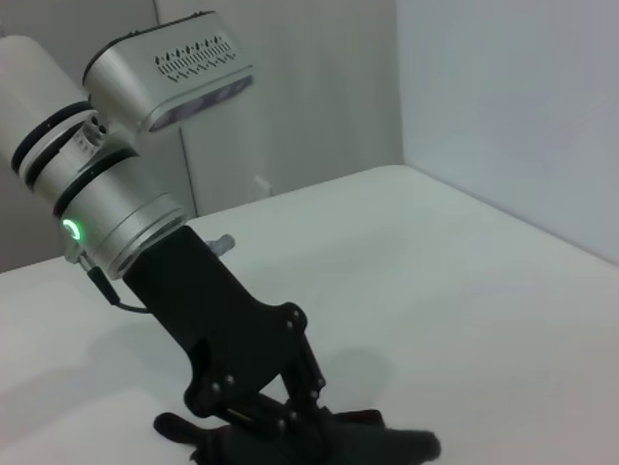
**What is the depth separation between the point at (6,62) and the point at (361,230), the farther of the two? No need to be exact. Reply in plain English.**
My estimate is 13 inches.

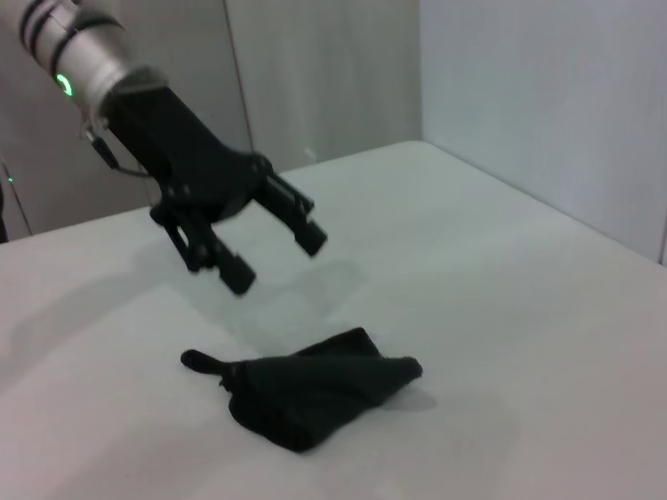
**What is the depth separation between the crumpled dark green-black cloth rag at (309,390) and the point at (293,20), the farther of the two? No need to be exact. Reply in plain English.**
My estimate is 47 inches.

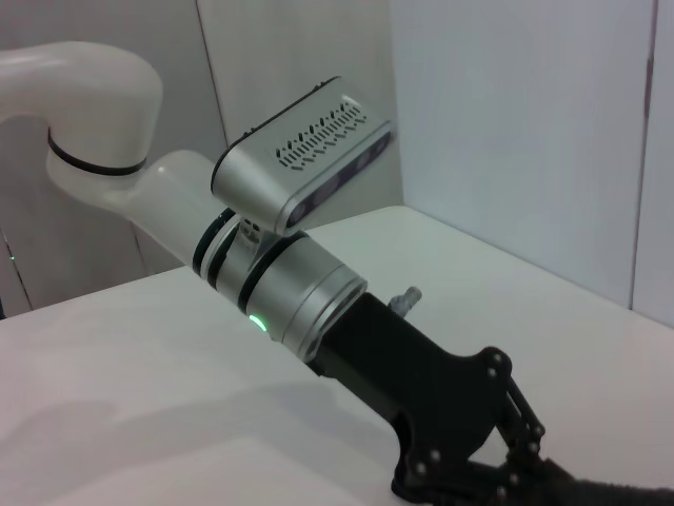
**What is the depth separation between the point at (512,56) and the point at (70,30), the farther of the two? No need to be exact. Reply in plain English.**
My estimate is 44 inches.

